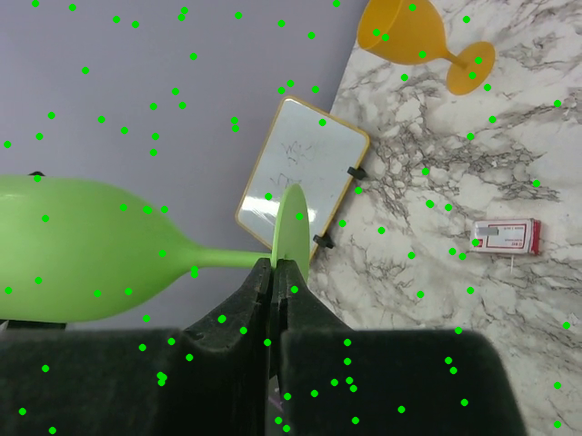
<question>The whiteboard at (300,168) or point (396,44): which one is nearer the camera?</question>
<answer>Point (396,44).</answer>
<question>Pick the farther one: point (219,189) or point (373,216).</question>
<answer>Point (219,189).</answer>
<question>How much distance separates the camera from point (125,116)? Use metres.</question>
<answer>0.722 meters.</answer>
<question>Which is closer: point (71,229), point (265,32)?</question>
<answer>Point (71,229).</answer>
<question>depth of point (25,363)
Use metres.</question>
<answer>0.032 meters.</answer>
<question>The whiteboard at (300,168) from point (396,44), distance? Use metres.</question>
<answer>0.326 meters.</answer>
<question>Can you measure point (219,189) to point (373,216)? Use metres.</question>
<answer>0.391 meters.</answer>
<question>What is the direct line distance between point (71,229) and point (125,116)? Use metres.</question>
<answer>0.646 meters.</answer>
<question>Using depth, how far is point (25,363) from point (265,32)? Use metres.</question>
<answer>0.845 meters.</answer>
